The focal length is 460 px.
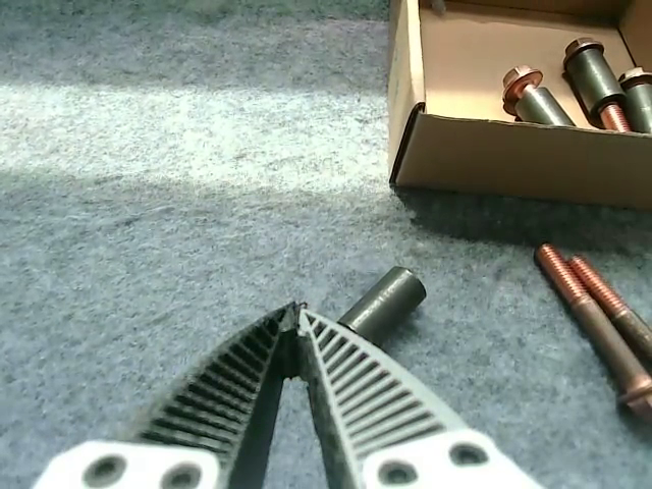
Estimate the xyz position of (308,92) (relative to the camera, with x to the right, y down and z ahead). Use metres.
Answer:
(-0.009, -0.082, 0.249)

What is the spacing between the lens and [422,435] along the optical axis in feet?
0.271

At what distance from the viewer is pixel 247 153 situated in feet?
0.743

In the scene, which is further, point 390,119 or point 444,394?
point 390,119

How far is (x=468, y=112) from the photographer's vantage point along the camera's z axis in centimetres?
24.4

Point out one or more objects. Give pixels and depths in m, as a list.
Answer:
- loose sleeve (386, 303): 0.174 m
- box (488, 159): 0.197 m

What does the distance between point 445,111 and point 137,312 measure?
18.0 centimetres

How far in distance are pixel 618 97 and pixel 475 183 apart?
9.7cm

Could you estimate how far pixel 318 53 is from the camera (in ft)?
0.871

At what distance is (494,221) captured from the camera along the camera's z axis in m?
0.214

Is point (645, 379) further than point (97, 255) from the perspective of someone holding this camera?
No

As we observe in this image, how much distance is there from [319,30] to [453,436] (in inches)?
10.06

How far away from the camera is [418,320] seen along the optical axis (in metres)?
0.188

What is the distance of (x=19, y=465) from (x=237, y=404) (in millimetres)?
115

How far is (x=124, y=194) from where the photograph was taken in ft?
0.691

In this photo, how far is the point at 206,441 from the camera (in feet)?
0.269

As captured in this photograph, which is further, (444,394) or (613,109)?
(613,109)

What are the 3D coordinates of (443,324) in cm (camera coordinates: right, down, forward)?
(4.8, 3.3, 18.7)
